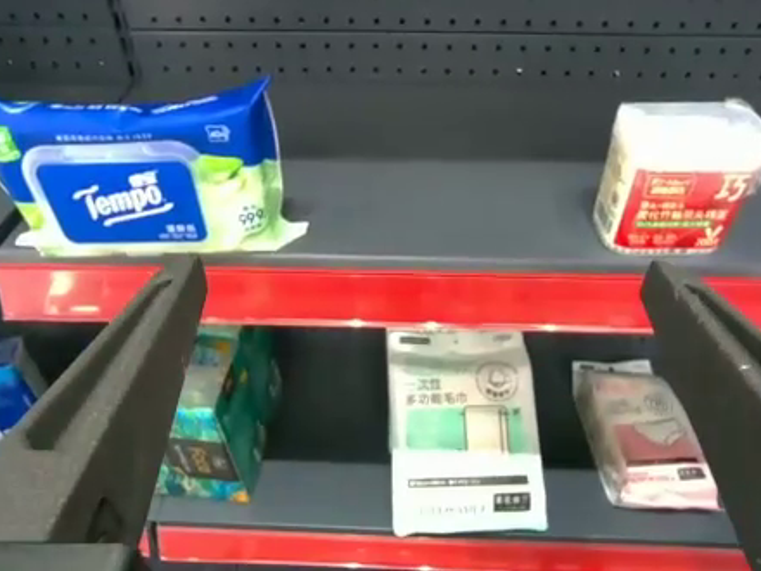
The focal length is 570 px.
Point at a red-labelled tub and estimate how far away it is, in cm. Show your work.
Pixel: (684, 173)
Edge pixels: (687, 102), (687, 253)
Apparent size = 253 - 102 = 151 px
Real size: about 9.7 cm
Depth = focal length * real size / apparent size = 570 * 9.7 / 151 = 36.6 cm
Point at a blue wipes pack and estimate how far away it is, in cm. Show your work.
Pixel: (125, 173)
Edge pixels: (114, 104), (118, 251)
Apparent size = sqrt((118 - 114)^2 + (251 - 104)^2) = 147 px
Real size: about 9.1 cm
Depth = focal length * real size / apparent size = 570 * 9.1 / 147 = 35.3 cm
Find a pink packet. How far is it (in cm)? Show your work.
Pixel: (645, 433)
Edge pixels: (618, 364), (666, 507)
Apparent size = sqrt((666 - 618)^2 + (507 - 364)^2) = 151 px
Real size: about 19.9 cm
Depth = focal length * real size / apparent size = 570 * 19.9 / 151 = 75.1 cm
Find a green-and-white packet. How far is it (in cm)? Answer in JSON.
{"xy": [464, 426], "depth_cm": 65.7}
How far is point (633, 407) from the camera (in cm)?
74.0
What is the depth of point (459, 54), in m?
0.568
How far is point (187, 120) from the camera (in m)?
0.322
